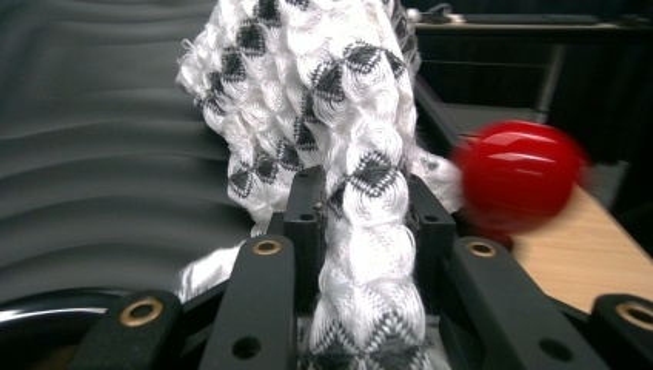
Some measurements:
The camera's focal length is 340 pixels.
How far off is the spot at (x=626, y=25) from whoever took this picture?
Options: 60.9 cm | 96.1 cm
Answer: 96.1 cm
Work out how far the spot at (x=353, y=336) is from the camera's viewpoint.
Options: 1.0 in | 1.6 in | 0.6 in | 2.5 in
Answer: 2.5 in
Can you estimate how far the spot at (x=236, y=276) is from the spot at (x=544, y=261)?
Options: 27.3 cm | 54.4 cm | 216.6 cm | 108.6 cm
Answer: 27.3 cm
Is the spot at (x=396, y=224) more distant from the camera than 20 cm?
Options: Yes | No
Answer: No
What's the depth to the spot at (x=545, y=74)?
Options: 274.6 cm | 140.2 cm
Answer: 140.2 cm
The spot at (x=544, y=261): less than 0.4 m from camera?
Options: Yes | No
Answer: Yes
